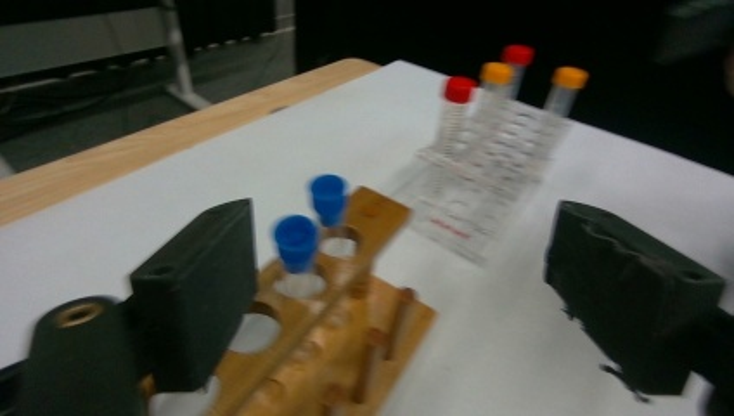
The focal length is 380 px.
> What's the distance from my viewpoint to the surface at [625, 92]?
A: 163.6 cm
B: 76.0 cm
B
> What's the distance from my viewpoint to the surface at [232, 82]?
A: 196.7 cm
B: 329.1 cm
A
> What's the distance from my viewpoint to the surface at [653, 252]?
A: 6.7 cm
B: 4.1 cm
A
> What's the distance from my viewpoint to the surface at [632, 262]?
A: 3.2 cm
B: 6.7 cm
B
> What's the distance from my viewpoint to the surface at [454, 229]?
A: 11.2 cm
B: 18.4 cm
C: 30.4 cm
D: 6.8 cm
C
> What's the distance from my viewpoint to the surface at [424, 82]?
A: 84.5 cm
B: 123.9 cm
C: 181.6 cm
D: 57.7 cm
D
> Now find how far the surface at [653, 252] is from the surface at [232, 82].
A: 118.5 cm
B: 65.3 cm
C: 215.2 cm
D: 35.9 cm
C
